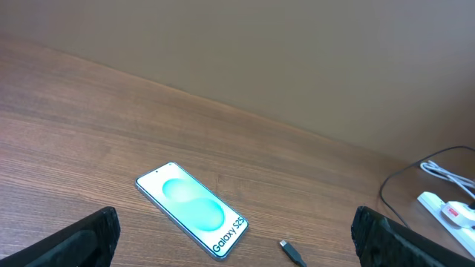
| TCP lateral offset to the phone at [206, 219] | left 0.039 m |
| the phone at [206, 219] axial distance ahead of gripper | 0.153 m |
